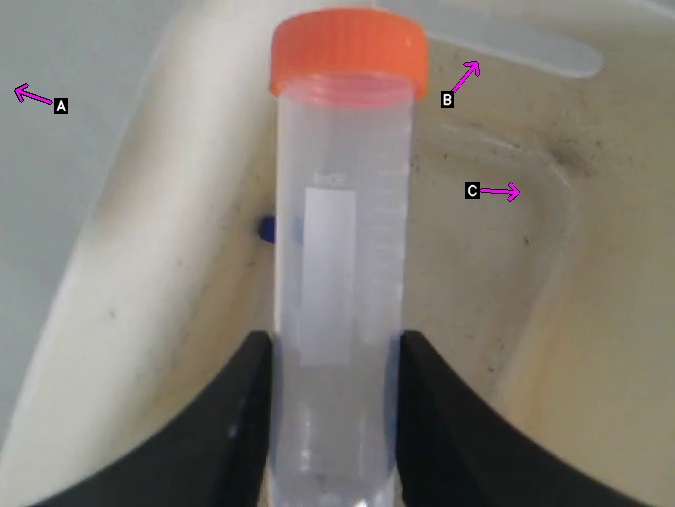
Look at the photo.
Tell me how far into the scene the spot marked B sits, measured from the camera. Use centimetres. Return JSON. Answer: {"answer_cm": 19.3}
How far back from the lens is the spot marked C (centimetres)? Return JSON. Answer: {"answer_cm": 26.2}
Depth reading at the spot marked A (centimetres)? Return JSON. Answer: {"answer_cm": 32.9}
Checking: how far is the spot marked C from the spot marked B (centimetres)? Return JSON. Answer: {"answer_cm": 9.0}
